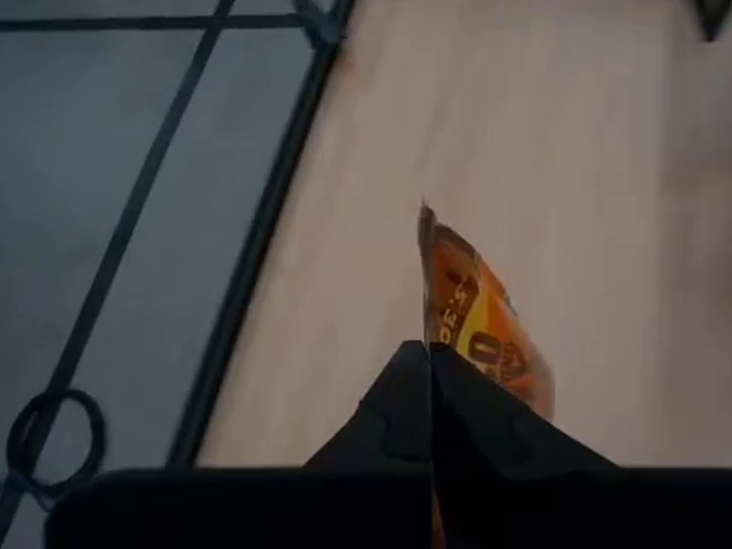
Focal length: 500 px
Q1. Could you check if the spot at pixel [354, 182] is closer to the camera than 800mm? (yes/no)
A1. Yes

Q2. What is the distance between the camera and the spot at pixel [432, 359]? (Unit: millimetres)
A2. 93mm

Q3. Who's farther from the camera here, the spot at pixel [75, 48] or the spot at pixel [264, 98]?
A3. The spot at pixel [75, 48]

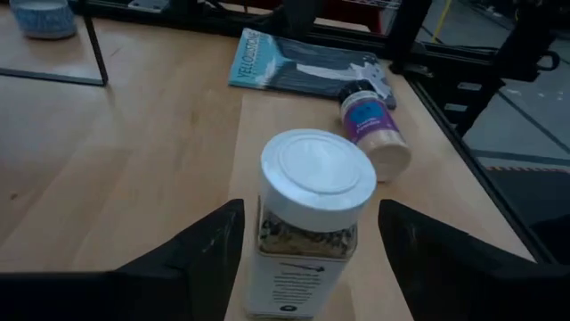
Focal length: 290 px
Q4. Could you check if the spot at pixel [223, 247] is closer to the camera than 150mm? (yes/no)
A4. Yes

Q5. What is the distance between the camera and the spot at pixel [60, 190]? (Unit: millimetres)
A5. 207mm

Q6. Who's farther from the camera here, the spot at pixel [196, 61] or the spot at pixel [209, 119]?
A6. The spot at pixel [196, 61]

